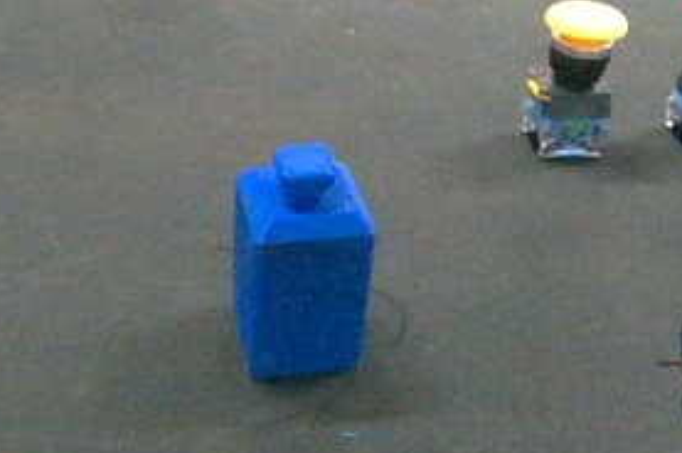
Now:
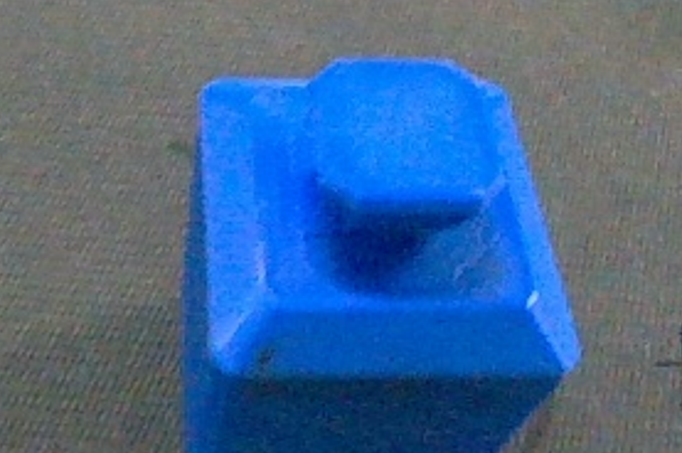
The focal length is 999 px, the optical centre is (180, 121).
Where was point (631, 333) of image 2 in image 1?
[439, 296]
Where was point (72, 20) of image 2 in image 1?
[156, 203]
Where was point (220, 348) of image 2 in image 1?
[257, 240]
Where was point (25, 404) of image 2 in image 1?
[171, 343]
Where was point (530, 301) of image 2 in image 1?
[355, 214]
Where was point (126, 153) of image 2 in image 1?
[195, 252]
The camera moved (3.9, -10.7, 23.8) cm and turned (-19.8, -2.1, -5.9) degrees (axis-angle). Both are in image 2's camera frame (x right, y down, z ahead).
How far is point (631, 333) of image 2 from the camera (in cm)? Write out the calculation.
Match in image 1: (439, 296)
Lens distortion: small
Without the rotation = (439, 296) rotated by (19.8, 2.1, 5.9) degrees = (476, -24)
Parallax in y = -24 − 333 = -357 px
Pixels from centre = -24 − 121 = -145 px
Depth = (focal length × move down − pixels from centre × move ahead) / parallax = (999 × (-10.7) − (-145) × 23.8) / (-357) = (-10689.3 − (-3451)) / (-357) = -7238.3 / (-357) = 20.3 cm
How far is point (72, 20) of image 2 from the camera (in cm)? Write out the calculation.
Match in image 1: (156, 203)
Lens distortion: small
Without the rotation = (156, 203) rotated by (19.8, 2.1, 5.9) degrees = (203, -149)
Parallax in y = -149 − 20 = -169 px
Pixels from centre = -149 − 121 = -270 px
Depth = (focal length × move down − pixels from centre × move ahead) / parallax = (999 × (-10.7) − (-270) × 23.8) / (-169) = (-10689.3 − (-6426)) / (-169) = -4263.3 / (-169) = 25.2 cm
